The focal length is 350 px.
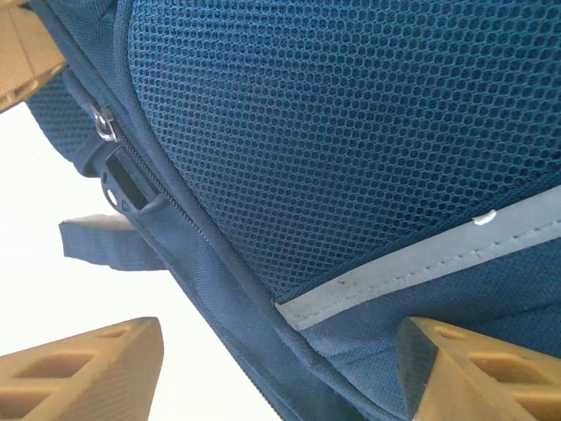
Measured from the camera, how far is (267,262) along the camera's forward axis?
4.10 inches

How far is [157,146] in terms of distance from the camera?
0.107m

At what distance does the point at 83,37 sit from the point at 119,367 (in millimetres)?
111

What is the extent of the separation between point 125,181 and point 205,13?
0.241 ft

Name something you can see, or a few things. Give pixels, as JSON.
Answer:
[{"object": "mesh panel", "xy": [350, 132]}]

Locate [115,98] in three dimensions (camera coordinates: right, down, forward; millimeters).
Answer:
(-58, -39, 121)

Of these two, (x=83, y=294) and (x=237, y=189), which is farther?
(x=83, y=294)

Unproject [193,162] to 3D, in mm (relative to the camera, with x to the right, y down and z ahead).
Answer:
(-25, -14, 103)

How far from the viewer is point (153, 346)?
0.294 ft

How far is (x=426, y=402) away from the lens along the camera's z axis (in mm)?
78

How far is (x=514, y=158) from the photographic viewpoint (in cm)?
7.4

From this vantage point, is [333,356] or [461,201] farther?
[333,356]

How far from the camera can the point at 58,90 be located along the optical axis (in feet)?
0.490

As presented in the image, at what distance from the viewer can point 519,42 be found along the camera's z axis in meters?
0.068

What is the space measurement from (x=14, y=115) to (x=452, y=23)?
11.26 inches

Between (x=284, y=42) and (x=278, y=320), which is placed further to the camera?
(x=278, y=320)

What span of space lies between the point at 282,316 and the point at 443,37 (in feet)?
0.278

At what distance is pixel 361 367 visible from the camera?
0.101 m
